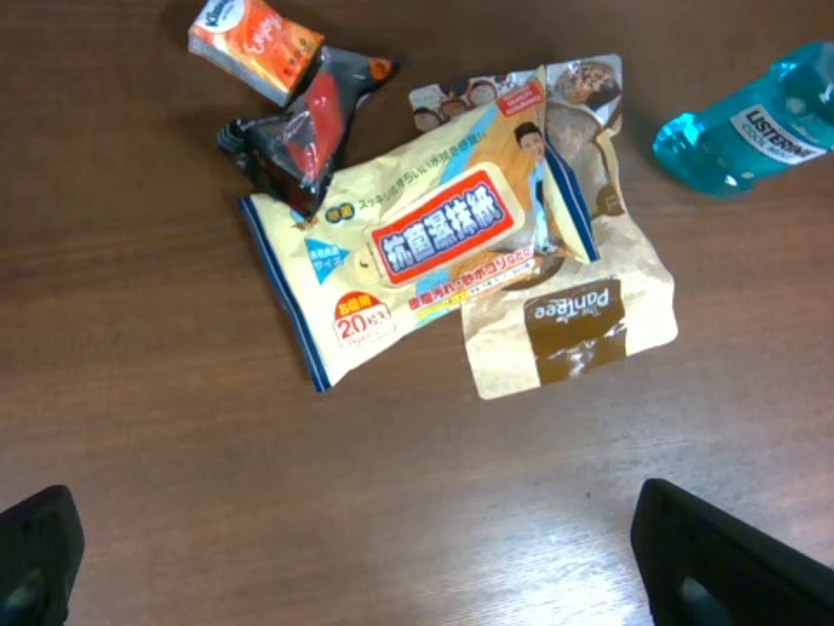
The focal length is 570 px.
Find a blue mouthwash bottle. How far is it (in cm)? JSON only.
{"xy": [829, 101], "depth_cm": 33.0}
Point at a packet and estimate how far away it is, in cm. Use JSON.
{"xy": [252, 42], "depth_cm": 35.8}
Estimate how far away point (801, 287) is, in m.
0.473
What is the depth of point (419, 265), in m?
0.355
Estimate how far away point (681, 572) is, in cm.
8.2
